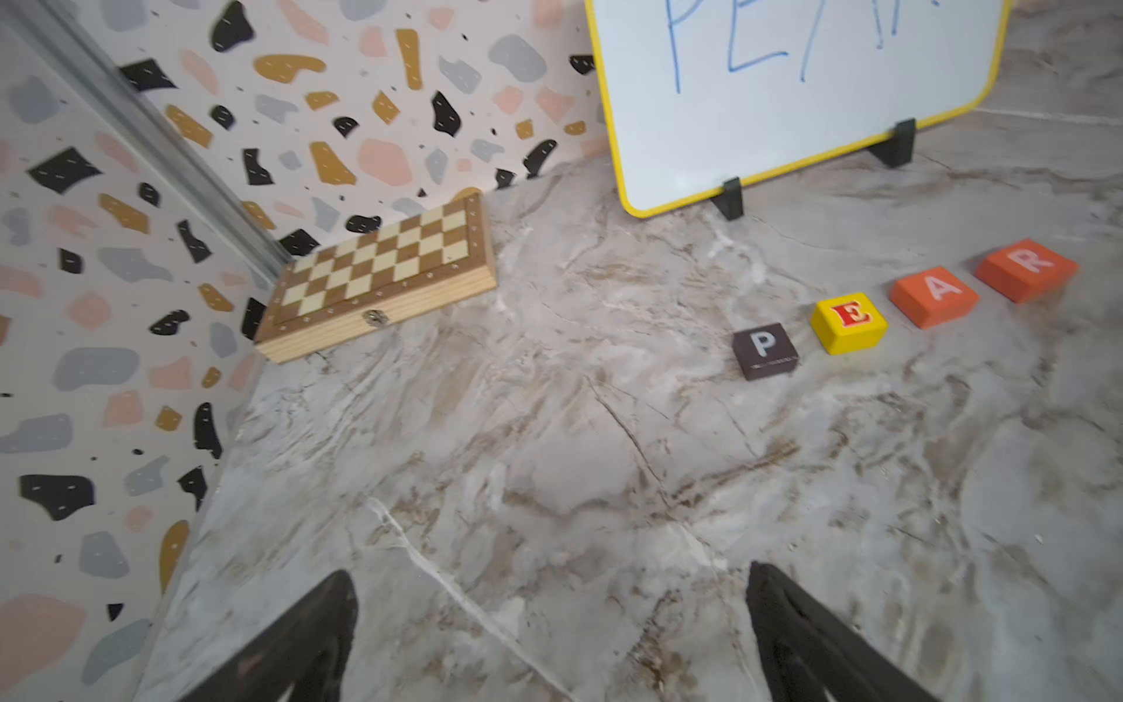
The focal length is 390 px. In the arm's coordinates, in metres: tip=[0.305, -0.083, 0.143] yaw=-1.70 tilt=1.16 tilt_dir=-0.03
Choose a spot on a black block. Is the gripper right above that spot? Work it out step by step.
Black block: pixel (766, 354)
Where the gripper would land: (617, 648)
Gap right in the image ≈ 0.112 m
Gap up in the image ≈ 0.141 m
Image right, in the arm's axes = (cos(yaw), sin(yaw)) = (cos(-1.70), sin(-1.70)) = (-0.129, -0.992)
Image up, in the arm's axes = (-sin(yaw), cos(yaw)) = (0.992, -0.129)
Move = gap right · image right + gap up · image up = 0.112 · (-0.129, -0.992) + 0.141 · (0.992, -0.129) = (0.125, -0.129) m
Target = tip + move = (0.305, -0.083) + (0.125, -0.129) = (0.430, -0.212) m
Length of the move = √(0.125² + (-0.129)²) = 0.180 m
Lined up (within 0.02 m)? 0.180 ≥ 0.02, so no
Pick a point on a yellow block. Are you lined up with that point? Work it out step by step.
Yellow block: pixel (848, 323)
Where the gripper would land: (617, 648)
Gap right in the image ≈ 0.162 m
Gap up in the image ≈ 0.150 m
Image right, in the arm's axes = (cos(yaw), sin(yaw)) = (cos(-1.70), sin(-1.70)) = (-0.129, -0.992)
Image up, in the arm's axes = (-sin(yaw), cos(yaw)) = (0.992, -0.129)
Move = gap right · image right + gap up · image up = 0.162 · (-0.129, -0.992) + 0.150 · (0.992, -0.129) = (0.128, -0.180) m
Target = tip + move = (0.305, -0.083) + (0.128, -0.180) = (0.433, -0.263) m
Length of the move = √(0.128² + (-0.180)²) = 0.221 m
Lined up (within 0.02 m)? 0.221 ≥ 0.02, so no
